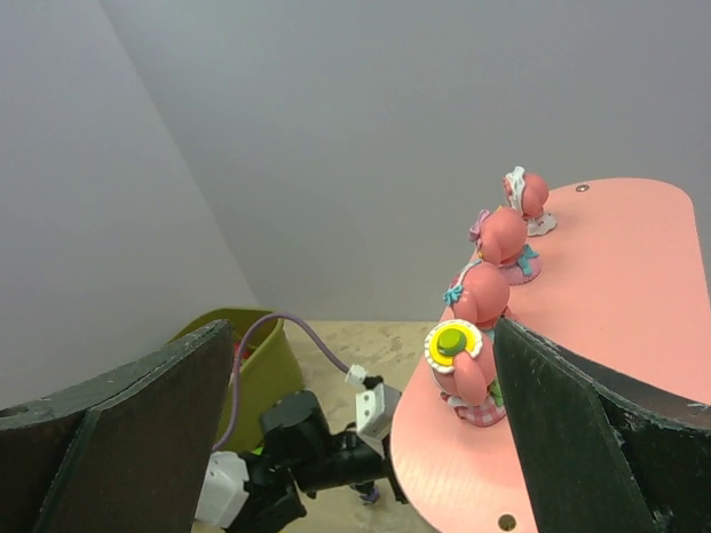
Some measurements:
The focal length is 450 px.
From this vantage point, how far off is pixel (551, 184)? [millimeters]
696 mm from the camera.

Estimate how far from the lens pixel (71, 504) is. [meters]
I'd estimate 0.069 m.

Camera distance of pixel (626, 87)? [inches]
I'd estimate 22.9 in.

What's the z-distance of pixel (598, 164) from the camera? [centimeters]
Depth: 64.8 cm.

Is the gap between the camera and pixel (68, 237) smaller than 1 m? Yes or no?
yes

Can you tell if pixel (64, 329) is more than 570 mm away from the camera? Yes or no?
yes

